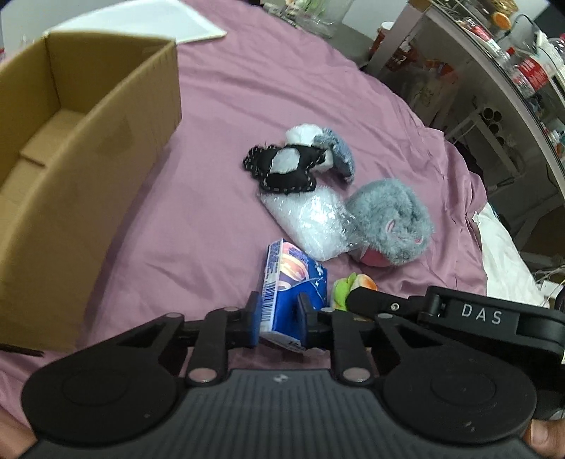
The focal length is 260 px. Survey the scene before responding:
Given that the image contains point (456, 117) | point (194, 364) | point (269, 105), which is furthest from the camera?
point (456, 117)

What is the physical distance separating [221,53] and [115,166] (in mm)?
289

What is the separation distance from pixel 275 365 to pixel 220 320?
0.326 feet

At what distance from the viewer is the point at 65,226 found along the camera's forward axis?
0.307ft

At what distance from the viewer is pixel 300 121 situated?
0.936 ft

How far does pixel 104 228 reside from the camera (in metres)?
0.131

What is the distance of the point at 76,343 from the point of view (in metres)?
0.124

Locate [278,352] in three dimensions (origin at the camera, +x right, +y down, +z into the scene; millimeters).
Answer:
(-1, 83, 174)

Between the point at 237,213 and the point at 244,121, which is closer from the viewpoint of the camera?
the point at 237,213

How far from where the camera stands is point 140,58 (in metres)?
0.140

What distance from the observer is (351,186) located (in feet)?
0.915

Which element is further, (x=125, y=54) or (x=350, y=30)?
(x=350, y=30)

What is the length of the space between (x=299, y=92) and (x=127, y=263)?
27.4 cm

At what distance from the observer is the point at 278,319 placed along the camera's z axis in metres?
0.144

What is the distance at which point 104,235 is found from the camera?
0.133 meters

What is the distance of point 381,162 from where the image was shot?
314 millimetres

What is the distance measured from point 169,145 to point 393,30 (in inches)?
22.23

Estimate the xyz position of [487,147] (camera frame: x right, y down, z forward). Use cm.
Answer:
(81.4, -34.4, 74.6)

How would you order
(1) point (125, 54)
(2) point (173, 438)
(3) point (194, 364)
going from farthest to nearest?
(1) point (125, 54) > (3) point (194, 364) > (2) point (173, 438)

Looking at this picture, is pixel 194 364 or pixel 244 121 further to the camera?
pixel 244 121

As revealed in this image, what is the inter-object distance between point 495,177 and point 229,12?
96.8 cm

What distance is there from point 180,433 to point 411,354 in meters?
0.063

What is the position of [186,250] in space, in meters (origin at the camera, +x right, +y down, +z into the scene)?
(-0.067, 0.011, 0.180)
